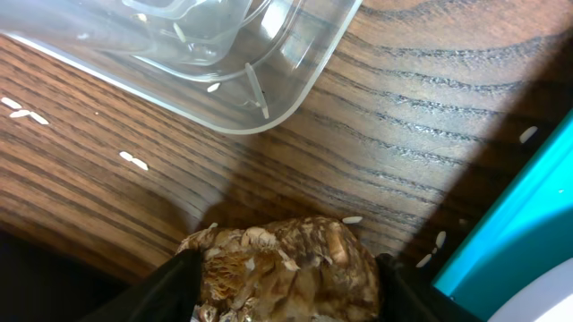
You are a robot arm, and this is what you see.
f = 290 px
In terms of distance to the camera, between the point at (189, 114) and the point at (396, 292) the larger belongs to the point at (189, 114).
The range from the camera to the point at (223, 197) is 10.5 centimeters.
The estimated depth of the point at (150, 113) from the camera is 10.2 centimeters.
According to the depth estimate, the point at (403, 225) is 10.1 centimeters from the camera.
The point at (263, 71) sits 9.5 centimeters from the camera.
